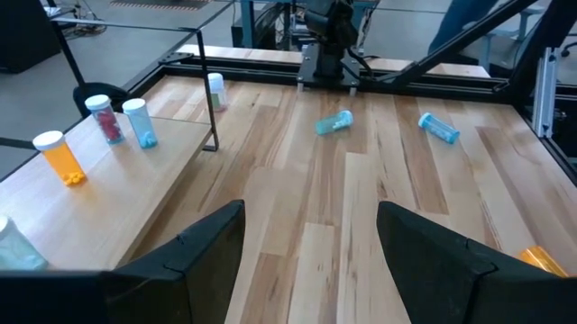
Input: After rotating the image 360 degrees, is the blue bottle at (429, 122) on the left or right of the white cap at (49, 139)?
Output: right
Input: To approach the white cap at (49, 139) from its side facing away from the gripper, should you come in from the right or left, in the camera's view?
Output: left
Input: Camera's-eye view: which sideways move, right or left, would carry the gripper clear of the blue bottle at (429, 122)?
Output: left
